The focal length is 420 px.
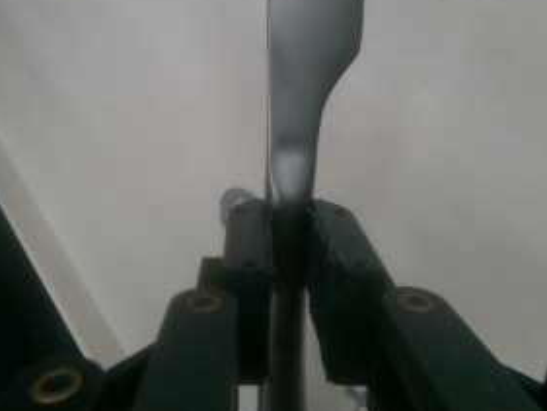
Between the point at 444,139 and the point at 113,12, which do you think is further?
the point at 113,12

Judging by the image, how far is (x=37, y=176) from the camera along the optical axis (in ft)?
0.649

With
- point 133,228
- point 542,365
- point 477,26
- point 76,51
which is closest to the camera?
point 542,365

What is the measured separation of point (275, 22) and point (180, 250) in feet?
0.368

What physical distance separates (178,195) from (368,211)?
79 millimetres

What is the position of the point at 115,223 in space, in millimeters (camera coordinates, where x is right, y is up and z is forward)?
(-70, -8, 184)

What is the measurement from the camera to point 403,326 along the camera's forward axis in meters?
0.066

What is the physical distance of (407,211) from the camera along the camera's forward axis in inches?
6.13

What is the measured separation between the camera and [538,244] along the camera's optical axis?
0.473ft

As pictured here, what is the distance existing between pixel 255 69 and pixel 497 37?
9.1cm

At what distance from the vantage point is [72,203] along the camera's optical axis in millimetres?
191

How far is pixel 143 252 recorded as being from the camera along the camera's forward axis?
17.9cm

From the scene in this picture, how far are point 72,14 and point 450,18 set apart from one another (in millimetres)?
175

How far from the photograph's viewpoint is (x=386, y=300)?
0.239ft

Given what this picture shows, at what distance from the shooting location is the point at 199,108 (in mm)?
182

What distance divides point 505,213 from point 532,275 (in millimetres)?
22

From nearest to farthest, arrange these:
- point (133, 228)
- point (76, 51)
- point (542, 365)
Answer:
point (542, 365) → point (133, 228) → point (76, 51)

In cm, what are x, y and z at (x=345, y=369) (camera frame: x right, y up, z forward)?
(1.3, -3.0, 7.8)

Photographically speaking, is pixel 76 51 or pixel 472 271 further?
pixel 76 51

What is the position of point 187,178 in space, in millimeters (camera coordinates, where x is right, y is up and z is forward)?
(-37, 12, 179)

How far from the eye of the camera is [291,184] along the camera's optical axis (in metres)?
0.093

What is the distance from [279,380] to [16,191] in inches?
6.46

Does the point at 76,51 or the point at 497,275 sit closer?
the point at 497,275
